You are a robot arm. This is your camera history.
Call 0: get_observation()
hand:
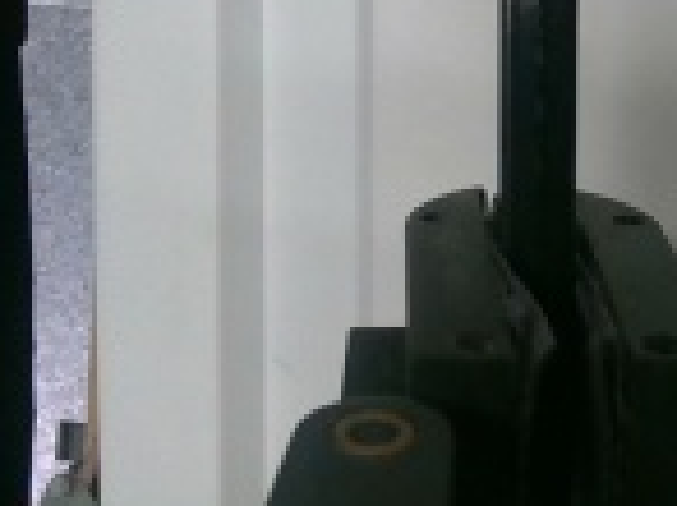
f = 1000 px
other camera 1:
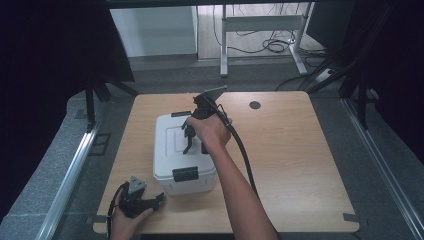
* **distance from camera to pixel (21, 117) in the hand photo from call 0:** 1192 millimetres
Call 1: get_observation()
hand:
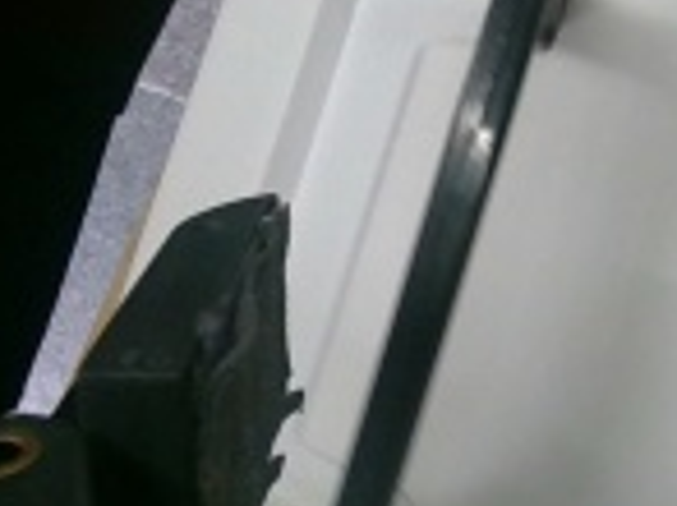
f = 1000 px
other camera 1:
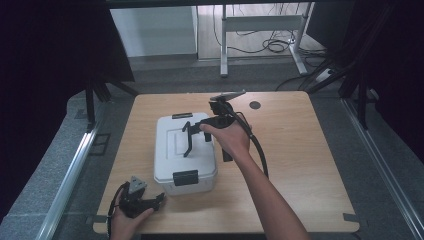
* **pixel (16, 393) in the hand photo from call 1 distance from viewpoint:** 1255 millimetres
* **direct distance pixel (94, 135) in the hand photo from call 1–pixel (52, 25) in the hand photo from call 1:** 146 millimetres
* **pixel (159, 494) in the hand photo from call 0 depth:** 254 millimetres
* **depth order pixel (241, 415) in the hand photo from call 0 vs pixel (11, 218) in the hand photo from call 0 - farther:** pixel (11, 218) in the hand photo from call 0
